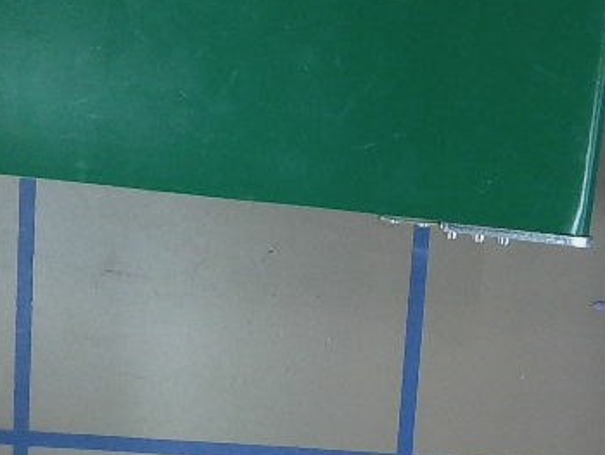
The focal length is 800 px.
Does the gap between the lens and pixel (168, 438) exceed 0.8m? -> no
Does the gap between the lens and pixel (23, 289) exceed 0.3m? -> yes
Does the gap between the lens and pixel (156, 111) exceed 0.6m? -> no
